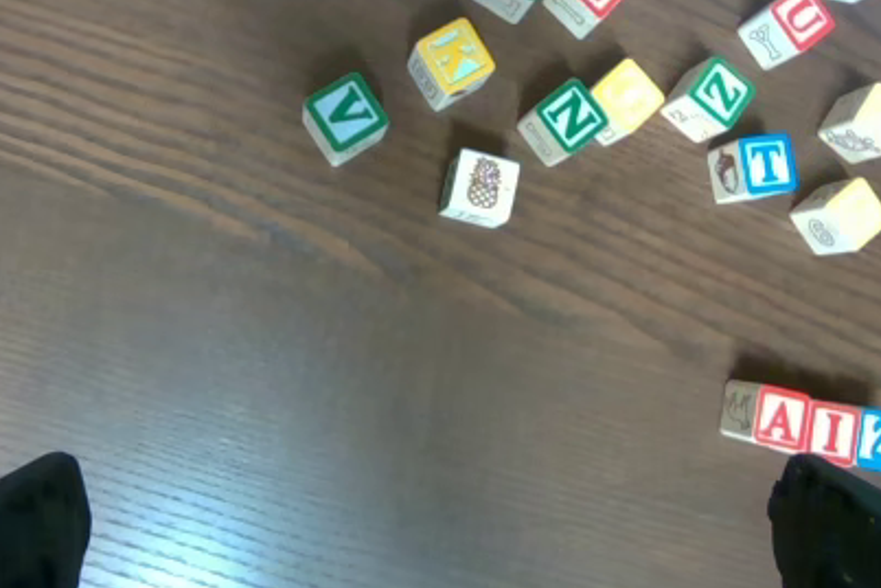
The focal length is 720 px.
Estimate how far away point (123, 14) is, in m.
0.352
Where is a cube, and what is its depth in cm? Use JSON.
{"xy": [450, 60], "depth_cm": 34.7}
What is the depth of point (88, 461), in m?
0.329
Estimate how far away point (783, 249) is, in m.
0.402
